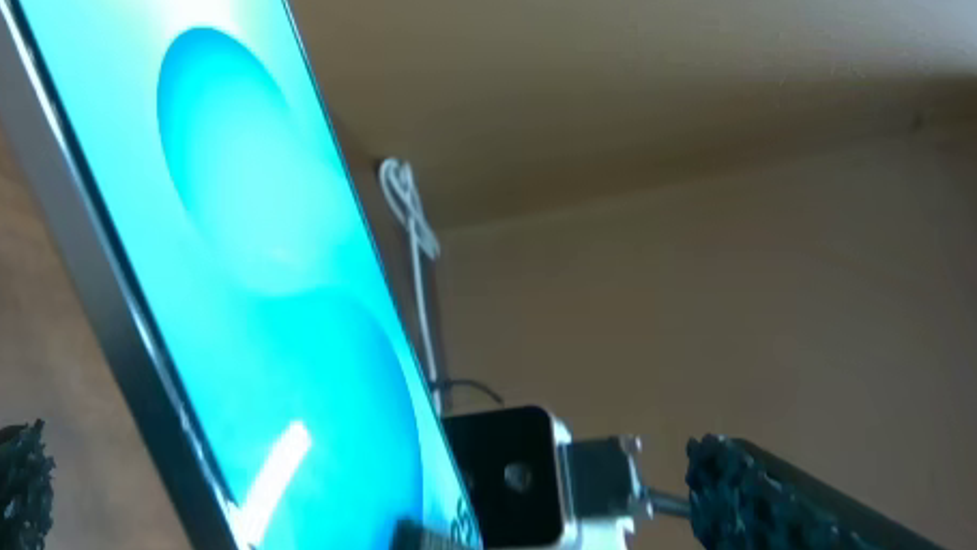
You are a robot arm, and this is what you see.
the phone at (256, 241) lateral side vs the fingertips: left
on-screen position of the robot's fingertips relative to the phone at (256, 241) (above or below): below
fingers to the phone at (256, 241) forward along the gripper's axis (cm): 2
